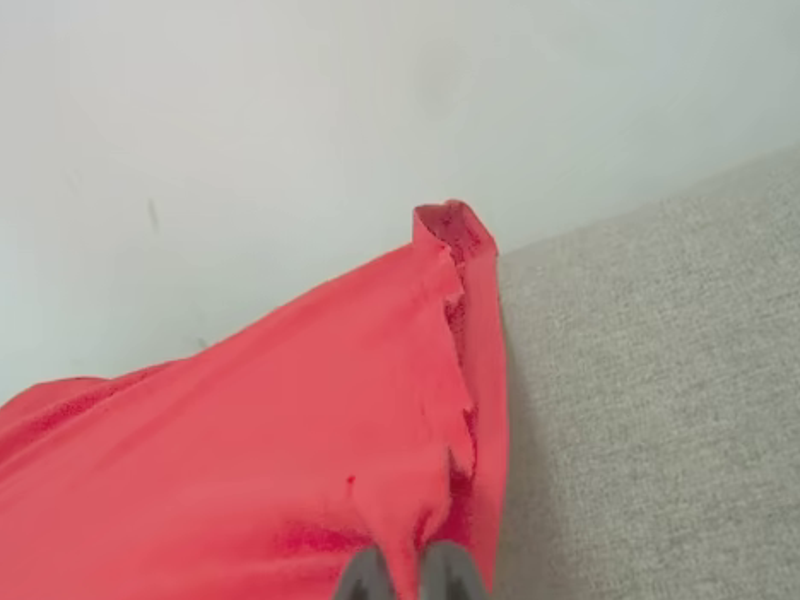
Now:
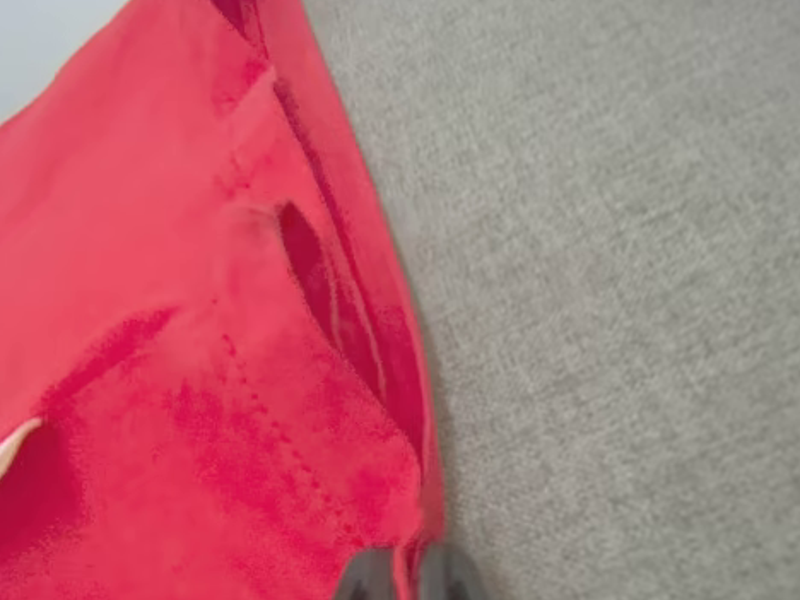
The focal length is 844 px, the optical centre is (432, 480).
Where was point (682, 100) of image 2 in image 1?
out of view
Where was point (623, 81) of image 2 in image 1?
out of view
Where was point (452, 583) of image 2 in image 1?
on the gripper
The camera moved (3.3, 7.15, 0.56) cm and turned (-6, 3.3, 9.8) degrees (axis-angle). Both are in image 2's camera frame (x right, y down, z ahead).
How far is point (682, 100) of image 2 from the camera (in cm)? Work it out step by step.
Same point in image 1: out of view, so can't triangulate
Depth by eye: about 11.7 cm
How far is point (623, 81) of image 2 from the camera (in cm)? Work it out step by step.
Same point in image 1: out of view, so can't triangulate
Depth by eye: about 12.4 cm
